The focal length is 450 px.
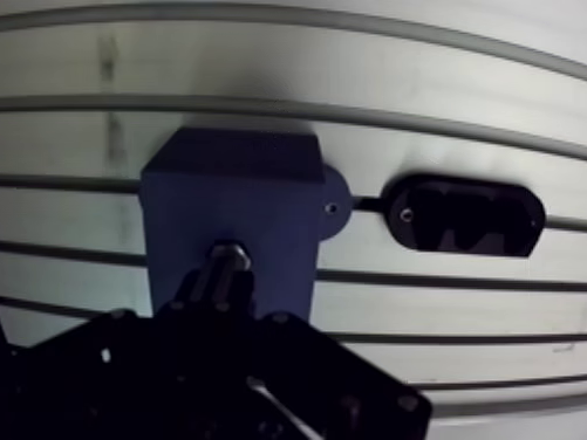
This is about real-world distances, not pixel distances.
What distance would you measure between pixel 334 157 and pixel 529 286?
0.171 meters

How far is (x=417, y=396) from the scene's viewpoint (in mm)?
97

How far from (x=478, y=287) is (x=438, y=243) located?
0.061m

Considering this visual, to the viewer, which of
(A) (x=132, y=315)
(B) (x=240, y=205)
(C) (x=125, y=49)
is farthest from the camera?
(C) (x=125, y=49)

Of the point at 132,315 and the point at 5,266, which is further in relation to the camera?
the point at 5,266

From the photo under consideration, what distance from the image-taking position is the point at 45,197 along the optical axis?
25.3cm

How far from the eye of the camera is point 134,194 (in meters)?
0.252

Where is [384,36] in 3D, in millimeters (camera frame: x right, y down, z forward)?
(46, -94, 214)

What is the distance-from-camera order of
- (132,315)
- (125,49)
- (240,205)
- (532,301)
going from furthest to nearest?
(532,301), (125,49), (240,205), (132,315)

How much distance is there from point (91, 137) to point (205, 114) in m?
0.069

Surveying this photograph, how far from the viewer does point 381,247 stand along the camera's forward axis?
26.8 centimetres

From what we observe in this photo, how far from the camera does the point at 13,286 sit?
11.14 inches

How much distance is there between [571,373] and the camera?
324 mm

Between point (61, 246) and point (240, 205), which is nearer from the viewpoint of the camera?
point (240, 205)

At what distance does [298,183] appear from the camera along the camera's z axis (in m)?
0.174

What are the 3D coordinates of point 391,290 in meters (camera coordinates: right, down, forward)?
(0.063, 0.045, 0.282)

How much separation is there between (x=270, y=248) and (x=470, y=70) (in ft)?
0.472

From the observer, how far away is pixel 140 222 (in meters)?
0.260

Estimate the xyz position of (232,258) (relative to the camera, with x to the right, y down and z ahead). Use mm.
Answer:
(-24, 15, 175)

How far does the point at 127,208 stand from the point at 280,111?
0.108m

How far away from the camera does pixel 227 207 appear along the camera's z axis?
17.8cm

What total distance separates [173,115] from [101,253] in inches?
4.31
